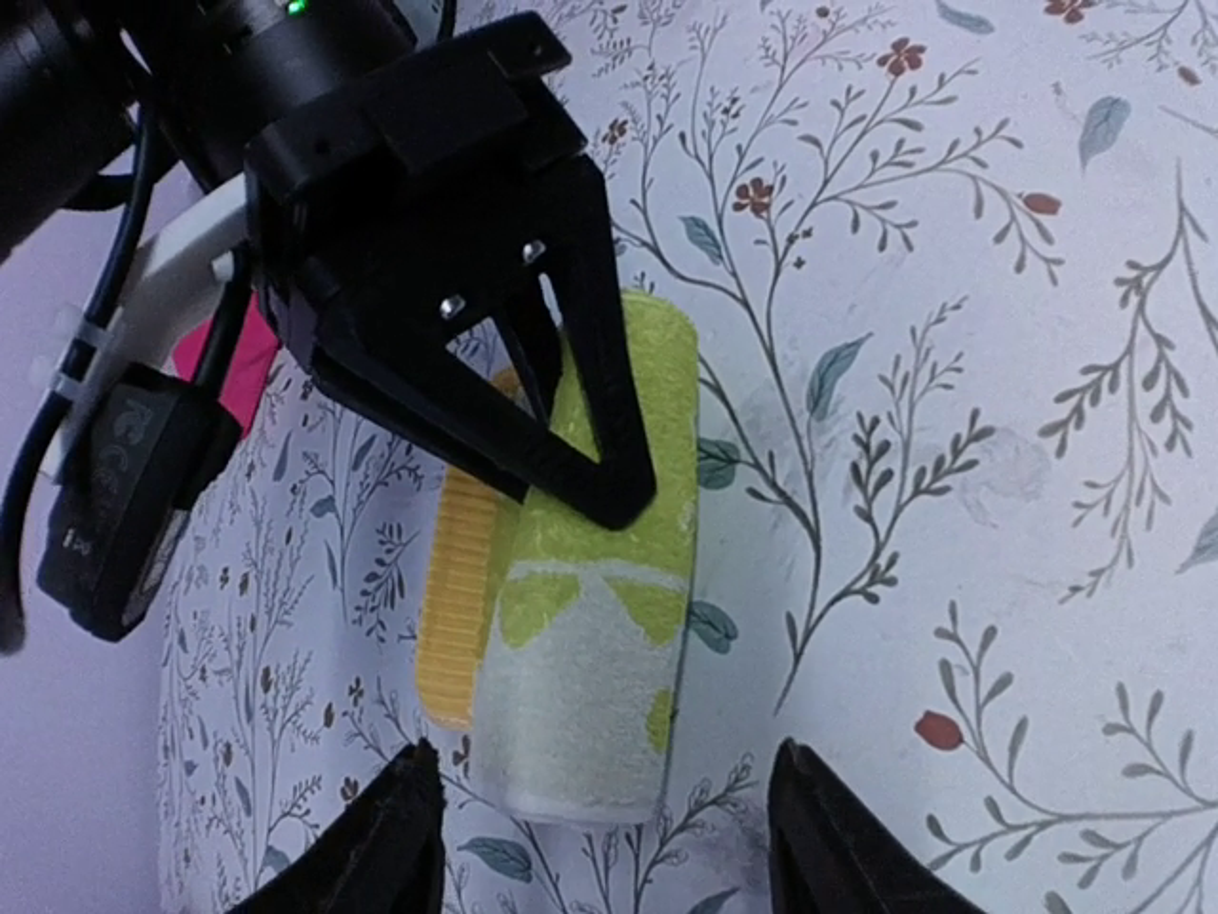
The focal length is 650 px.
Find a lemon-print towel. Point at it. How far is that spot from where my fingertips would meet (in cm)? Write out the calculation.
Where the fingertips would meet: at (606, 776), depth ≈ 9.4 cm
Lemon-print towel: at (577, 676), depth ≈ 13.2 cm
Ahead = object depth - fingertip depth = 13.2 - 9.4 = 3.8 cm
Right of the fingertips ≈ -0.6 cm
Down from the fingertips ≈ -0.3 cm
Distance = √(ahead² + right² + down²) = √(3.8² + (-0.6)² + (-0.3)²) = 3.9 cm
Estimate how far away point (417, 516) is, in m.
0.25
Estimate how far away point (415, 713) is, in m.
0.22
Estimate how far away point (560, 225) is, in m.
0.13
